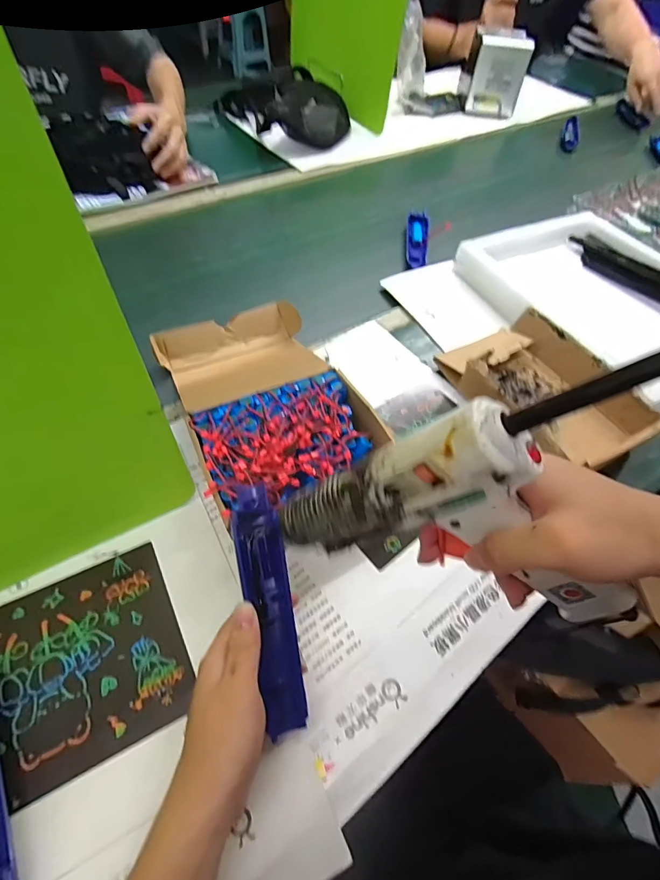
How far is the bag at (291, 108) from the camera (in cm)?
95.4
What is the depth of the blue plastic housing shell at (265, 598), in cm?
31.6
